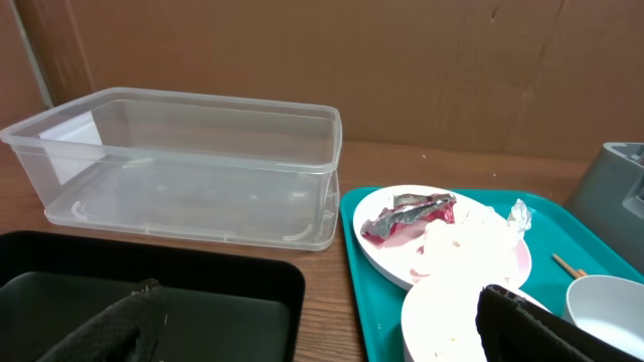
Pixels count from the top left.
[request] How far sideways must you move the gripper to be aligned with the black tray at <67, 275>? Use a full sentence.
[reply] To line the gripper up with the black tray at <67, 275>, it needs to move 23.1 centimetres to the left.
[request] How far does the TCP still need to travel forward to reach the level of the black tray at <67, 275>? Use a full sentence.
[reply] To be level with the black tray at <67, 275>, the gripper must still advance 15.5 centimetres.
